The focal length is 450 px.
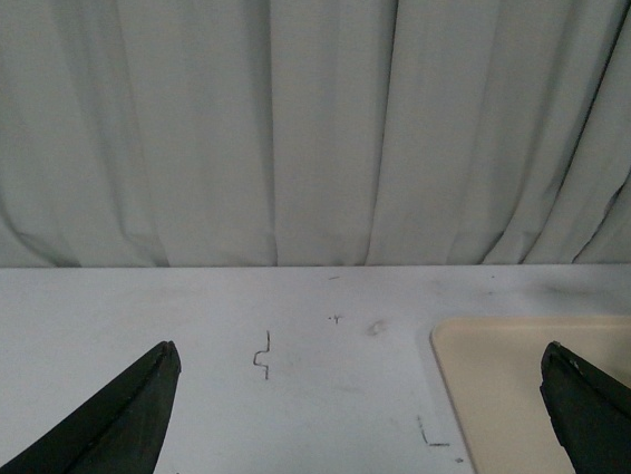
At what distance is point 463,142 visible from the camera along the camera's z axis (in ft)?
1.598

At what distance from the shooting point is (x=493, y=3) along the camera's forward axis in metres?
0.417

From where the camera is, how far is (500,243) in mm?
577

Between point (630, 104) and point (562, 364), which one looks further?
point (630, 104)

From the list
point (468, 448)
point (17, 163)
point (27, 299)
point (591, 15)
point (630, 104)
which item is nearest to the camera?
point (468, 448)

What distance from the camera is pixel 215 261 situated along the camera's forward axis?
1.914 feet

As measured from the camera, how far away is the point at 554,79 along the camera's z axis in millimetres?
459

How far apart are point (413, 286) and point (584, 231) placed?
0.743 feet

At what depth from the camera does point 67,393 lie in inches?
16.19

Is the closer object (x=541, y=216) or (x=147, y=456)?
(x=147, y=456)

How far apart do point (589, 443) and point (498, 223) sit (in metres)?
0.512

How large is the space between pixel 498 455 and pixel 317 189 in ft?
1.040

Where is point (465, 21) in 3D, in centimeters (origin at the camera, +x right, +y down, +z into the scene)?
(14.0, -20.1, 42.2)

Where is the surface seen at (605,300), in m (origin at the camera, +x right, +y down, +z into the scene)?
(0.355, 0.078, 0.541)

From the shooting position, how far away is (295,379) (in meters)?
0.426

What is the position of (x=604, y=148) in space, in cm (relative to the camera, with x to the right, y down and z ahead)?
(31.4, -9.5, 48.5)

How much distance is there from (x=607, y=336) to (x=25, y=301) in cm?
67.7

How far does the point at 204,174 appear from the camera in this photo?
501mm

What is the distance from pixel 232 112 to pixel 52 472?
440 mm

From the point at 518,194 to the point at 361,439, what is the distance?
13.62 inches

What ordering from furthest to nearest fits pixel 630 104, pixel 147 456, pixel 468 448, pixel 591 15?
pixel 630 104
pixel 591 15
pixel 468 448
pixel 147 456

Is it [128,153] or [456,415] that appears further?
[128,153]

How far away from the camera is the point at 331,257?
0.581 meters
